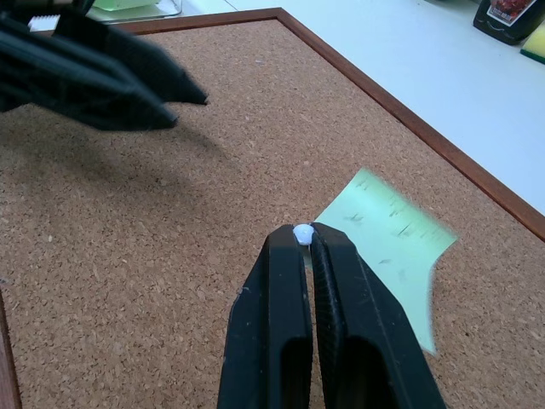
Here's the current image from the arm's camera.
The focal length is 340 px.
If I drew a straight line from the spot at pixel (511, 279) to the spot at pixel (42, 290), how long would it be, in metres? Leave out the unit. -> 0.226
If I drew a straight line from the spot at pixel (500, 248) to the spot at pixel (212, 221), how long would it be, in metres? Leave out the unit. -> 0.162
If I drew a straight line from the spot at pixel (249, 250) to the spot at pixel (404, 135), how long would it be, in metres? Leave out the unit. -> 0.152
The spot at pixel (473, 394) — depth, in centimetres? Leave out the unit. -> 13.6
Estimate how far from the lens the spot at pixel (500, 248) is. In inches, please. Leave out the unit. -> 7.4
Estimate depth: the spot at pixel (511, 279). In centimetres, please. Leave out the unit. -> 17.6
